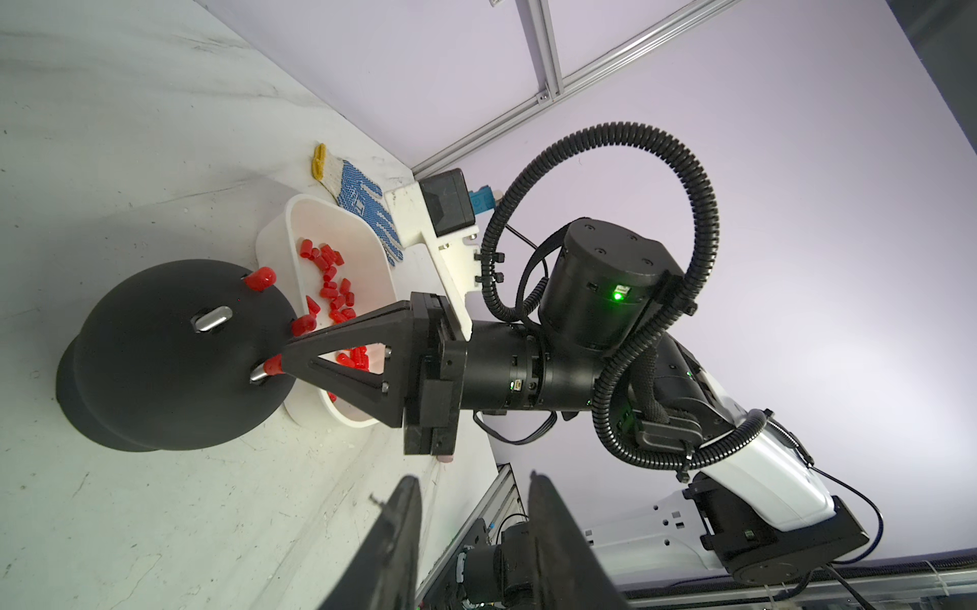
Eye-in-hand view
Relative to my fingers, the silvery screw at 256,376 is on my left.
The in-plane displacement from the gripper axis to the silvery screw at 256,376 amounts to 13.7 centimetres to the left and 4.6 centimetres down.
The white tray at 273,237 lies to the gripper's left.
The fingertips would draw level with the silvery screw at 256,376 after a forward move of 10.6 centimetres.
